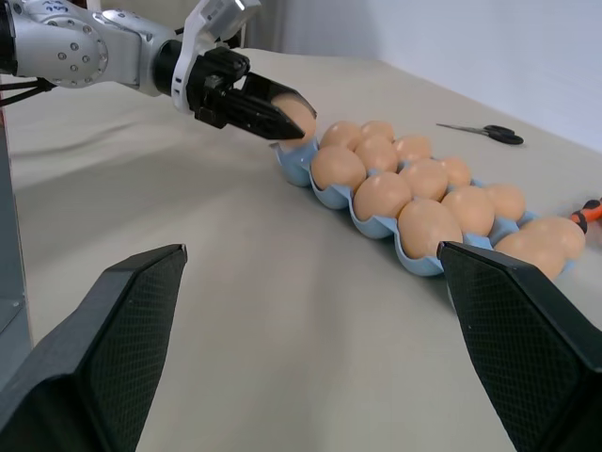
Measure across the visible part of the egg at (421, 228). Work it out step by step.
True size ≈ 4.2 cm
Edges: (402, 239), (451, 214)
Size in the image = √((451 − 402)² + (239 − 214)²) = 55 px
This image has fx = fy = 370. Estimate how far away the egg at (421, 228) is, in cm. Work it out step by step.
Distance from the camera = focal length × true size ÷ size in the image = 370 × 4.2 ÷ 55 = 28.3 cm
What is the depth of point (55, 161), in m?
0.34
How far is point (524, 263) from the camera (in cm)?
7.8
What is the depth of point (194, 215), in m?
0.30
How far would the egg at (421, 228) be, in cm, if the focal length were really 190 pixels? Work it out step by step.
Distance from the camera = focal length × true size ÷ size in the image = 190 × 4.2 ÷ 55 = 14.5 cm
